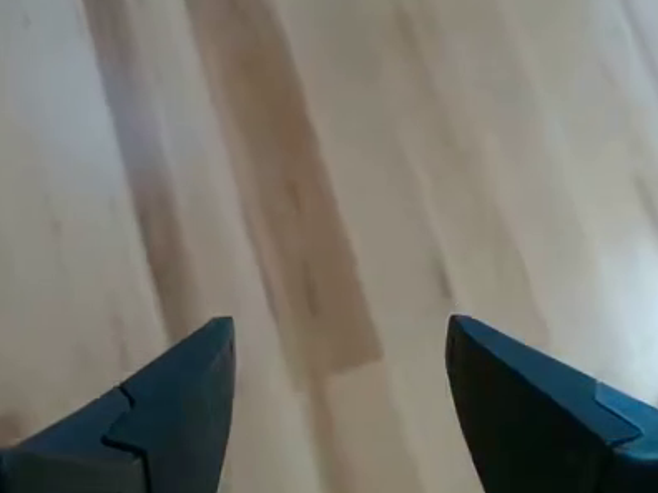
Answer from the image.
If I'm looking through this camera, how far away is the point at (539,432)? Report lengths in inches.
It's about 2.9 inches away.

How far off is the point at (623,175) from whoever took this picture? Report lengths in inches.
Depth: 12.1 inches.

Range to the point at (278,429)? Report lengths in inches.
Its depth is about 8.5 inches.

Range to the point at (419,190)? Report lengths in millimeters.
About 262 millimeters from the camera.

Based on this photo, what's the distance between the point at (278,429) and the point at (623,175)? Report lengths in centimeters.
Roughly 23.5 centimeters.

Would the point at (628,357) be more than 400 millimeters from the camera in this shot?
no

